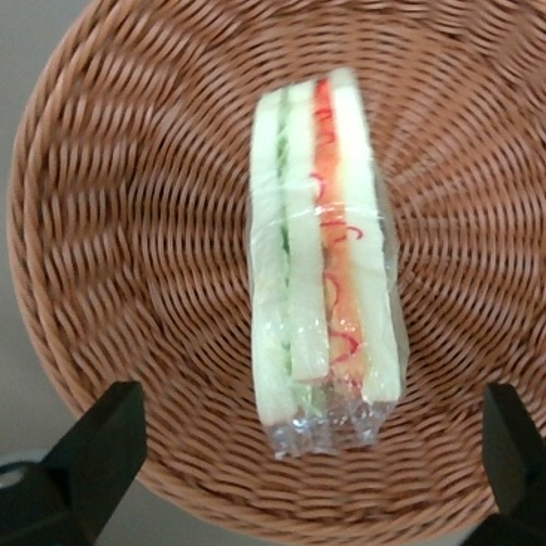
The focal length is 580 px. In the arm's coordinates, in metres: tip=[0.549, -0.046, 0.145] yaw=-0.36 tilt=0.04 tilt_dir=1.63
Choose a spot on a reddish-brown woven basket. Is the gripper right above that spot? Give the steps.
Reddish-brown woven basket: at (521, 145)
Where the gripper would land: (323, 365)
Offset right in the picture ~ 0.090 m
Offset up in the picture ~ 0.067 m
Picture right, in the arm's axes = (cos(yaw), sin(yaw)) = (cos(-0.36), sin(-0.36)) = (0.936, -0.352)
Picture up, in the arm's axes = (-sin(yaw), cos(yaw)) = (0.352, 0.936)
Move = offset right * picture right + offset up * picture up = 0.090 * (0.936, -0.352) + 0.067 * (0.352, 0.936) = (0.108, 0.031) m
Target = tip + move = (0.549, -0.046) + (0.108, 0.031) = (0.657, -0.015) m
Length of the move = sqrt(0.108**2 + 0.031**2) = 0.112 m
Lined up (within 0.02 m)? 0.112 >= 0.02, so no
